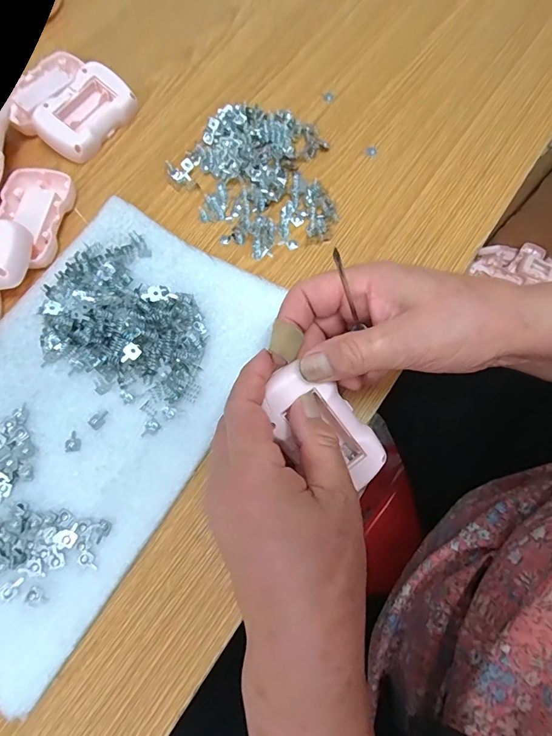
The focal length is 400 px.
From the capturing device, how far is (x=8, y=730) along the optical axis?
0.232m

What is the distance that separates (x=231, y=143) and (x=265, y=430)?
0.898 ft

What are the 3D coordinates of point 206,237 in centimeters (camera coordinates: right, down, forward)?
(-5.7, -10.8, 33.0)

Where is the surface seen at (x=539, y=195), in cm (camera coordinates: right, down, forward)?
(57.1, -37.4, 86.4)

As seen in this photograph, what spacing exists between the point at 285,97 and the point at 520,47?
23.0 cm

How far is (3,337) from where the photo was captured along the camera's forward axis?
299 mm

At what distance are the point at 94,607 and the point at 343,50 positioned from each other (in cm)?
51.9

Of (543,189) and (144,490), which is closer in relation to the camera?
(144,490)

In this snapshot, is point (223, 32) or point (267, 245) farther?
point (223, 32)

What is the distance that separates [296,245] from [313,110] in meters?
0.153

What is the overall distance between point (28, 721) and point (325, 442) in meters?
0.239

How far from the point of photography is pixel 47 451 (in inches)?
10.61

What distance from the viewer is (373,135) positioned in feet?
1.183

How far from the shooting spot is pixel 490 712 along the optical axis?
210 millimetres

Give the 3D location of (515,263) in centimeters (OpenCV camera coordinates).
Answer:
(63.1, -27.5, 104.8)

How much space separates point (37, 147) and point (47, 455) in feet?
0.947

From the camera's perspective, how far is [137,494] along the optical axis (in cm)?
25.9

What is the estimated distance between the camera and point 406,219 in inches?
13.13

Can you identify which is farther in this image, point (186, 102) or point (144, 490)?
point (186, 102)

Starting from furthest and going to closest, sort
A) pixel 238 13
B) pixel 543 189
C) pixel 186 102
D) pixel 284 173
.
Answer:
pixel 543 189
pixel 238 13
pixel 186 102
pixel 284 173

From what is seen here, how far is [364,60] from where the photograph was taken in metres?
0.391

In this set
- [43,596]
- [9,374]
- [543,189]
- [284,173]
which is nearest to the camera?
[43,596]

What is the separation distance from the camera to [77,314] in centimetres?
28.0
